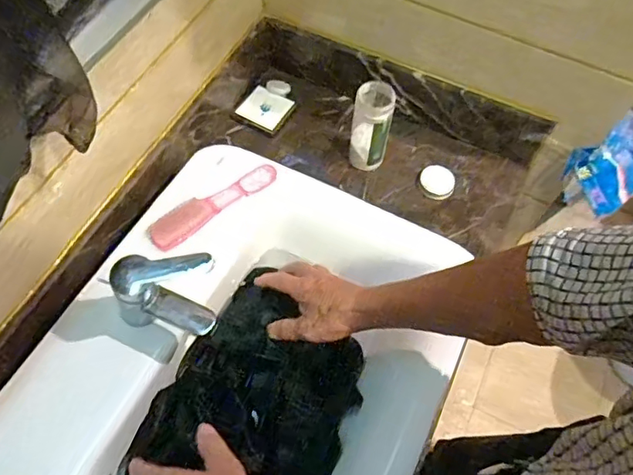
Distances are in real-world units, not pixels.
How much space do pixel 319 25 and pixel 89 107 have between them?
0.487m

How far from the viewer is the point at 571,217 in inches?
36.16

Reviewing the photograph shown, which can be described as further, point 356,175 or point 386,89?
point 356,175

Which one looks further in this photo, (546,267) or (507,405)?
(507,405)

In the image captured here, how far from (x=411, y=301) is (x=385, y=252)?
0.180m

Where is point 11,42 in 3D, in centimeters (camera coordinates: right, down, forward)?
(-26.4, -16.9, 45.8)

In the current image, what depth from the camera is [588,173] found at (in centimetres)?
89.1

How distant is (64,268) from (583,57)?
0.778m

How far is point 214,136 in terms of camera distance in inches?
34.29

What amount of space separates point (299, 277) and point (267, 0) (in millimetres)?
509

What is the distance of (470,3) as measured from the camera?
29.63 inches

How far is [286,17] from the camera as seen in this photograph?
35.65 inches

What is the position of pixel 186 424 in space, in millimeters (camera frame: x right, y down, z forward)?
(-156, 225, 635)

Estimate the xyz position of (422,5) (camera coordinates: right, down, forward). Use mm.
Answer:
(156, -343, 779)

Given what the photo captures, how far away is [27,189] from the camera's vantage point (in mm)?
579

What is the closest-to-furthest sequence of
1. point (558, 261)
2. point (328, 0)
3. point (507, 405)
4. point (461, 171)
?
point (558, 261) → point (328, 0) → point (461, 171) → point (507, 405)

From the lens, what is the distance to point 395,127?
94.8cm

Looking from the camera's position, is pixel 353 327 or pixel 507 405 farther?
pixel 507 405

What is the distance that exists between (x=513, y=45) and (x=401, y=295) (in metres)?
0.449

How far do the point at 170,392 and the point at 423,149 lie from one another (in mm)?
584

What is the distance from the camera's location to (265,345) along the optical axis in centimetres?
67.4

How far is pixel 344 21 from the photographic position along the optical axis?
33.95 inches

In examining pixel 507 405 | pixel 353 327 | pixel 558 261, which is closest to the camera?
pixel 558 261
